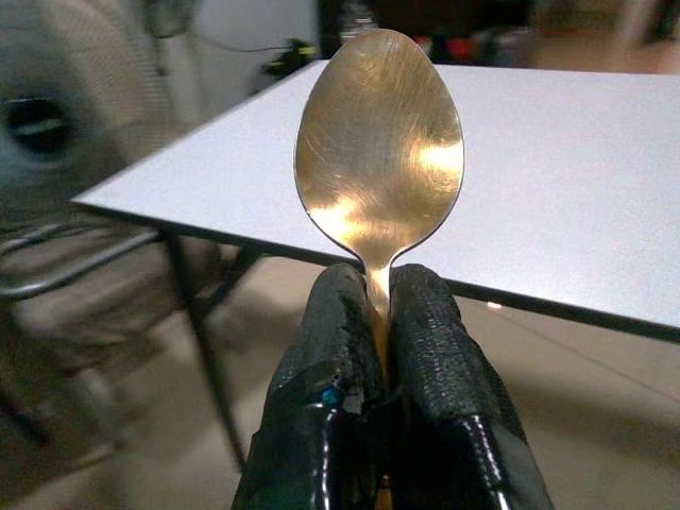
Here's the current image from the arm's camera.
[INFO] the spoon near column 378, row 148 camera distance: 11.3 centimeters
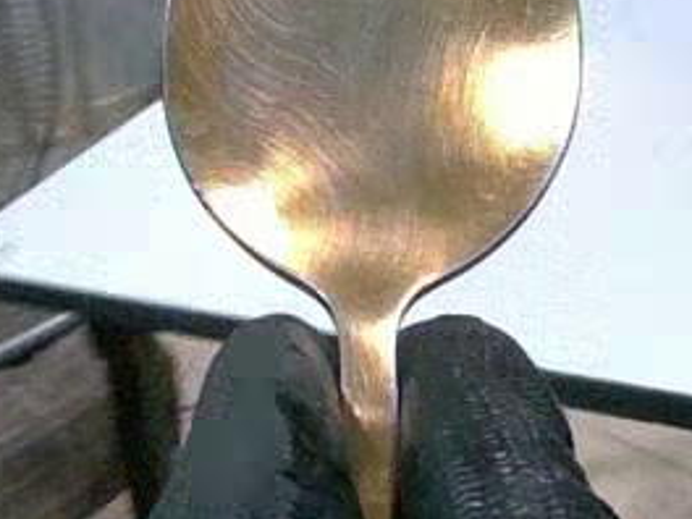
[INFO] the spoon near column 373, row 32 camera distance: 11.2 centimeters
